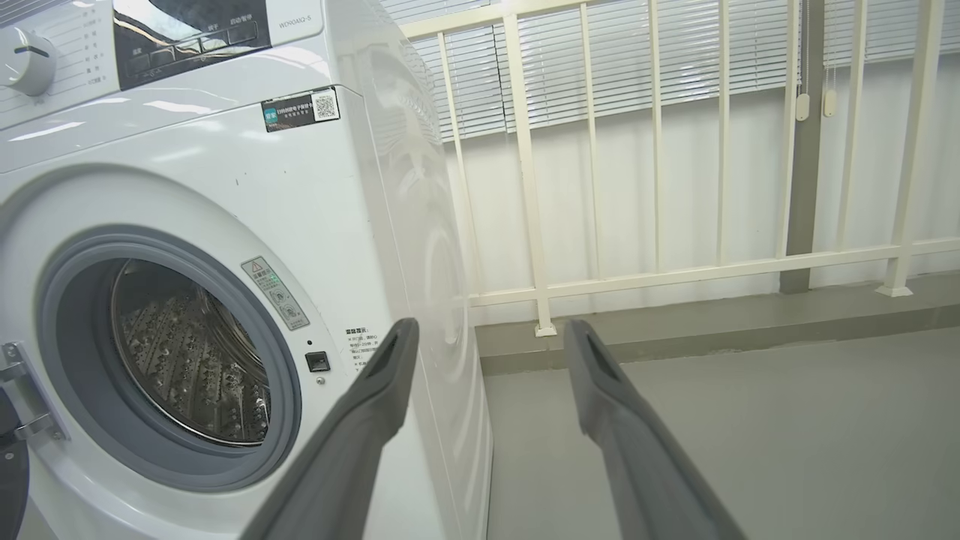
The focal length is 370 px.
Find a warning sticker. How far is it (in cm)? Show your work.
Location: (258, 268)
Edge pixels: (251, 260), (302, 326)
Size in pixels = sqrt((302 - 251)^2 + (326 - 260)^2) = 83 px
Physical size ≈ 7.9 cm
Depth = focal length * physical size / size in pixels = 370 * 7.9 / 83 = 35.2 cm
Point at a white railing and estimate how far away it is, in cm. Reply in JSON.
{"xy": [551, 291], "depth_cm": 127.2}
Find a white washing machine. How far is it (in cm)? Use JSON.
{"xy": [228, 226], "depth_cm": 34.2}
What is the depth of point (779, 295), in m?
1.268
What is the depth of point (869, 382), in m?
0.865
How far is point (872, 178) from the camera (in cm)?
111.9
